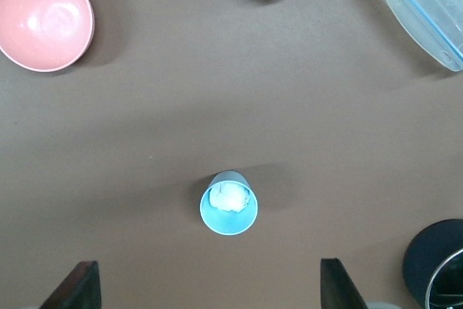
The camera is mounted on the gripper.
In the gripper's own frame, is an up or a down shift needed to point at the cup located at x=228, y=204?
down
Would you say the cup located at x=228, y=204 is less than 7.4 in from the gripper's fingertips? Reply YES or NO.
NO
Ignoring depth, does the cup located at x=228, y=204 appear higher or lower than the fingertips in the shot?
higher
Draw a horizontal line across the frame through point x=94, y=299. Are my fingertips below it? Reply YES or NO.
NO
